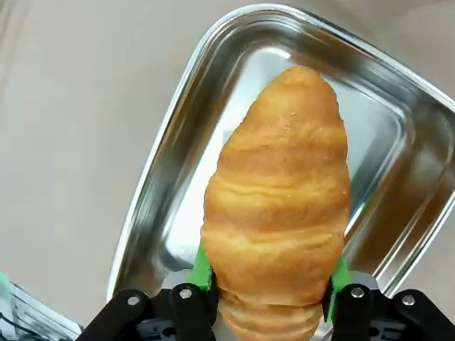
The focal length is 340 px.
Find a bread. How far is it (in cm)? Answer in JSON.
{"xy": [277, 194], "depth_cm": 10.4}
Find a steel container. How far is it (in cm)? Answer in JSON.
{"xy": [400, 133], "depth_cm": 17.7}
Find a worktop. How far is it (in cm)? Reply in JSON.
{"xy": [73, 27], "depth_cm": 16.5}
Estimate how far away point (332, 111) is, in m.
0.11
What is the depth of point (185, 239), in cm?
19.7
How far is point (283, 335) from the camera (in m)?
0.11
